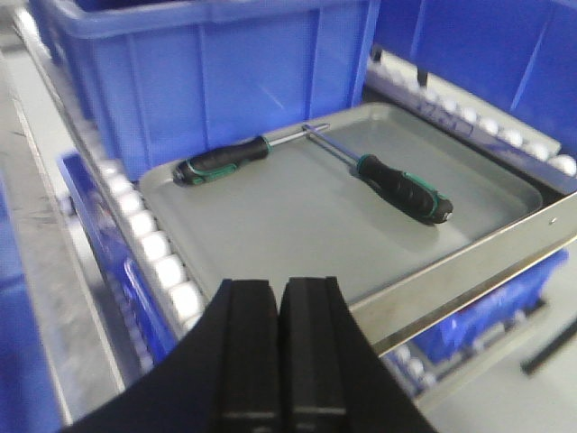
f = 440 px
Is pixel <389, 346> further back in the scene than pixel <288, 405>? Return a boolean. true
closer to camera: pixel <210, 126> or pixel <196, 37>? pixel <196, 37>
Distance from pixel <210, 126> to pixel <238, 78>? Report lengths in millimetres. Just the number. 59
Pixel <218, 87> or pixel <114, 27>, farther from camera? pixel <218, 87>
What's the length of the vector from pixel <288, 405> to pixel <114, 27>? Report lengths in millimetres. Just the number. 363
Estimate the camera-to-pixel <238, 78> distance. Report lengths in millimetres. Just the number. 463
